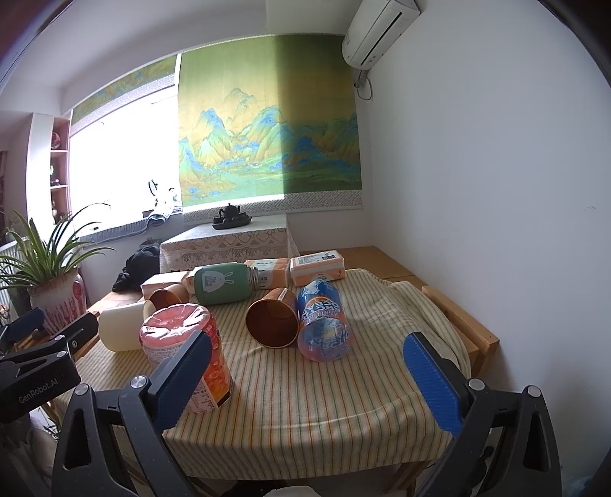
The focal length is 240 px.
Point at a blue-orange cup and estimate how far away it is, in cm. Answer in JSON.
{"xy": [325, 325], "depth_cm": 26.6}
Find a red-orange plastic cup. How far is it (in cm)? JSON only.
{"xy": [168, 332], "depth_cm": 18.4}
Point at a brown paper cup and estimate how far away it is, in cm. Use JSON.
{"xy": [165, 298], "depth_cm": 35.0}
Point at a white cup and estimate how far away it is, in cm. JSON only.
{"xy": [120, 326], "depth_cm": 26.1}
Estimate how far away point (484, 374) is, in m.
0.294
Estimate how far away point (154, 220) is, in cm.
164.5
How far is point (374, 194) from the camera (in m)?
1.781
